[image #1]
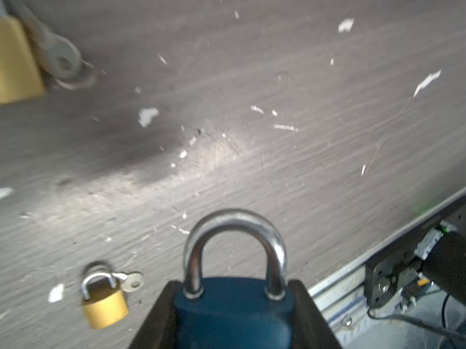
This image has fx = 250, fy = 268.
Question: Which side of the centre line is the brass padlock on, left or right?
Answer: left

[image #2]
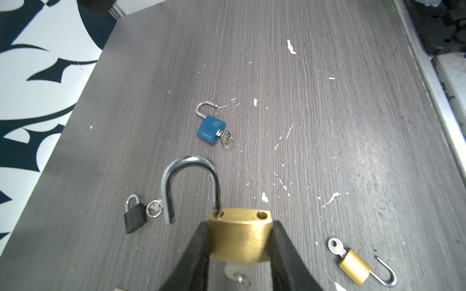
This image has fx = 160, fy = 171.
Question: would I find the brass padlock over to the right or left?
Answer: right

